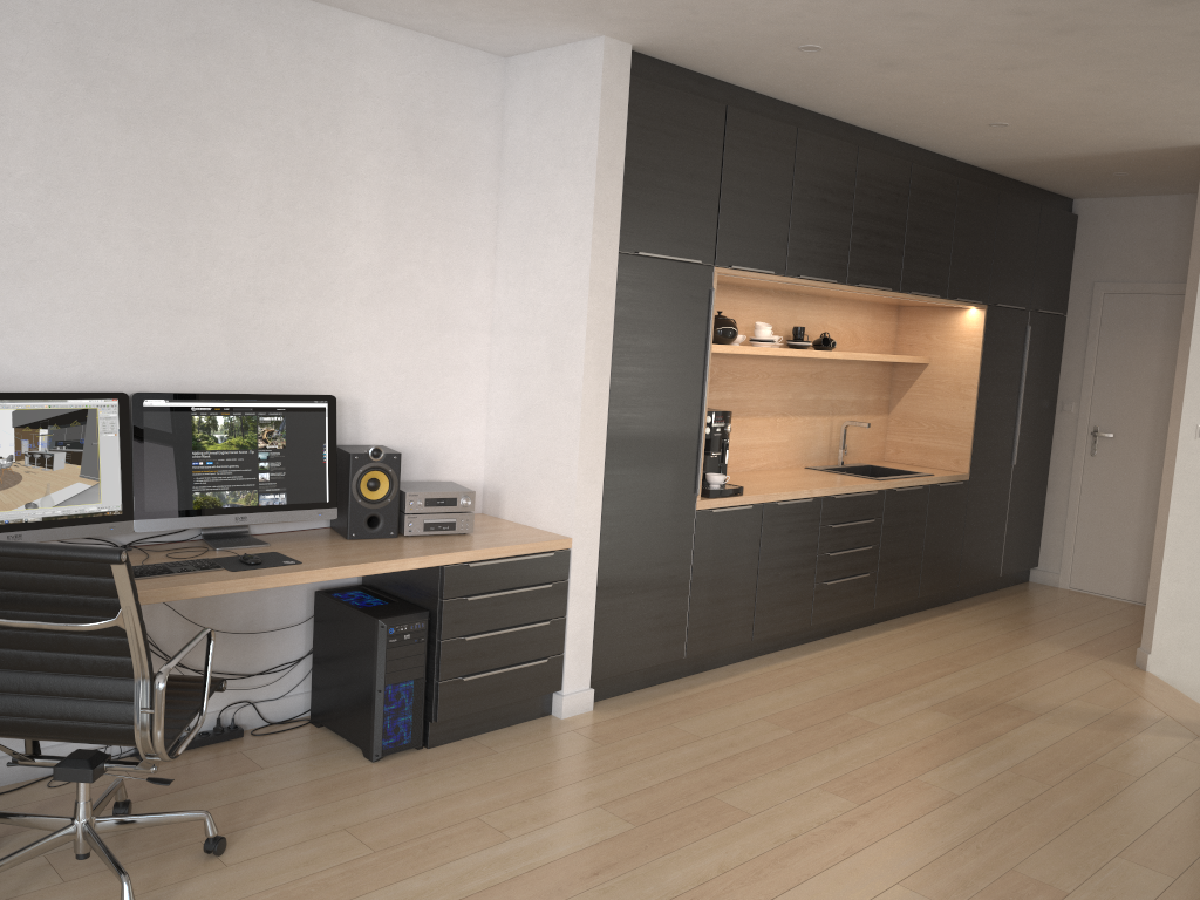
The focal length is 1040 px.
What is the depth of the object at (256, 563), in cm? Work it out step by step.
Endpoints: (219, 565), (290, 557)
Actual span ≈ 23.7 cm
Apparent span = √((290 − 219)² + (565 − 557)²) = 71 px
Depth = focal length × actual span ÷ apparent span = 1040 × 23.7 ÷ 71 = 347.2 cm
